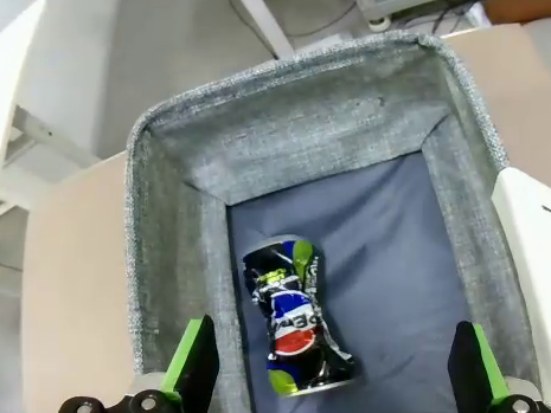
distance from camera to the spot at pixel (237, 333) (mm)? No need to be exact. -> Around 310 mm
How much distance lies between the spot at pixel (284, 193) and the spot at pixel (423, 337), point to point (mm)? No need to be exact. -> Around 155 mm
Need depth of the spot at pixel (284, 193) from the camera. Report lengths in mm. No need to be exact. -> Around 344 mm
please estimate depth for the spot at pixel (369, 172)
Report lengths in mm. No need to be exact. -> Around 321 mm
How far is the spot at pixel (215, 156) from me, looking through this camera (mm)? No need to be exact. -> Around 334 mm
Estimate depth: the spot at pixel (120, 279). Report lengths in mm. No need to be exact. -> Around 398 mm
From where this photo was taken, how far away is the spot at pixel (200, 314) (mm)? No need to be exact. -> Around 298 mm
